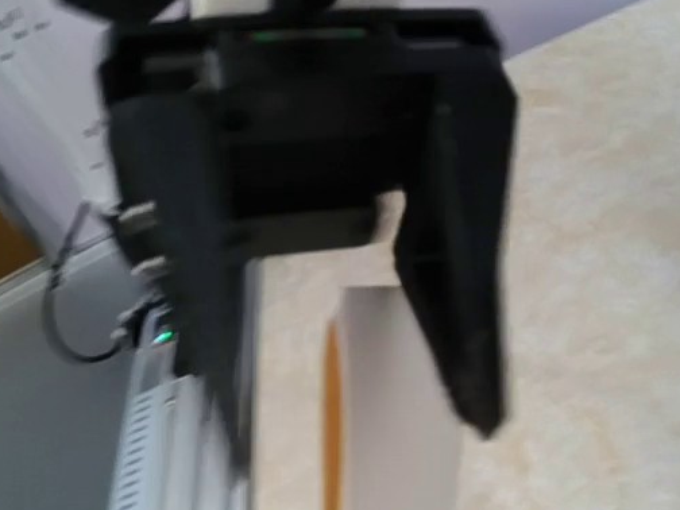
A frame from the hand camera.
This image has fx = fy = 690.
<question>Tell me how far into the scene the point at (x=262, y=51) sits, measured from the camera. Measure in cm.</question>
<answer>15.7cm from the camera.</answer>
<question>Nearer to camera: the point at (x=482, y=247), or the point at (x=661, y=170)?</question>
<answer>The closer one is the point at (x=482, y=247).</answer>
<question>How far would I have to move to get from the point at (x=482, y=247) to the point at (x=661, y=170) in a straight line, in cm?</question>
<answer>Looks like 41.3cm.</answer>
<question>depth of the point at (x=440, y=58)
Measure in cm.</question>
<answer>It's 16.0cm away.</answer>
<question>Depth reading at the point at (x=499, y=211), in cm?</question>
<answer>It's about 15.0cm away.</answer>
